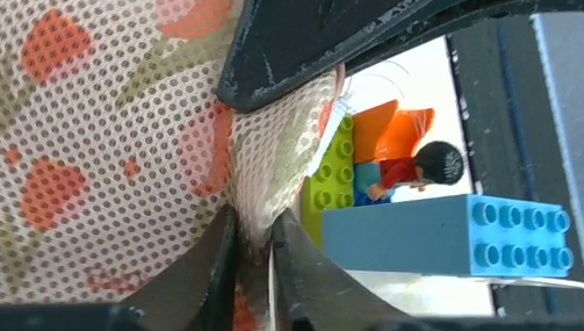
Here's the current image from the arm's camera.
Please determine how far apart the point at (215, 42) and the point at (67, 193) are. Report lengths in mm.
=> roughly 63 millimetres
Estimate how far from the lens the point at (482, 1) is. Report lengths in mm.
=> About 138 millimetres.
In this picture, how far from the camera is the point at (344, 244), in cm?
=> The camera is 26 centimetres from the point at (344, 244).
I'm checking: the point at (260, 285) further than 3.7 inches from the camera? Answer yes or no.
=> Yes.
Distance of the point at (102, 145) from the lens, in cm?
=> 14 centimetres.
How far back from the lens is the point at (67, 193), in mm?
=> Roughly 144 millimetres.
